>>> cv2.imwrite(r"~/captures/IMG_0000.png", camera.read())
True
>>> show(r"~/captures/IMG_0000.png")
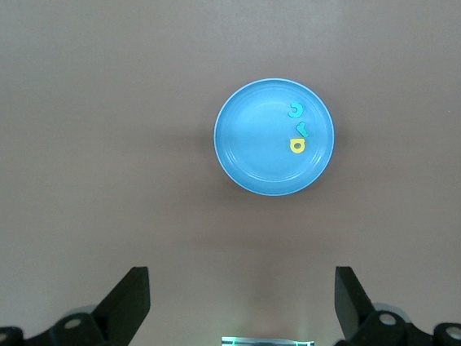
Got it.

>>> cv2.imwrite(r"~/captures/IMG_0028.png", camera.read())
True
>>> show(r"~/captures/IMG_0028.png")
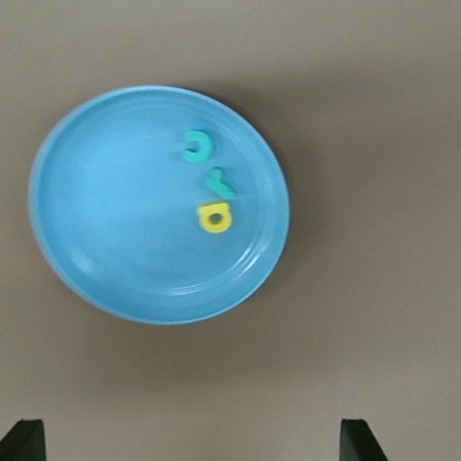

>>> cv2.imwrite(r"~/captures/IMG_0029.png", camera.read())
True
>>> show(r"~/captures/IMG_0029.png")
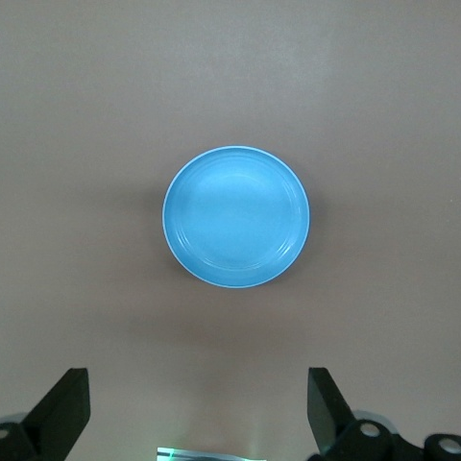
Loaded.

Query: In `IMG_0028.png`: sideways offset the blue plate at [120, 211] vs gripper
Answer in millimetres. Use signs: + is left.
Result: 76
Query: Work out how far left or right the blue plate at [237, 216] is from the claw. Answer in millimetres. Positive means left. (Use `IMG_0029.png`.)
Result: -30
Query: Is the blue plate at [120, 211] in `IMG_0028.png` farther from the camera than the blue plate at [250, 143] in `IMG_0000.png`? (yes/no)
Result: No.
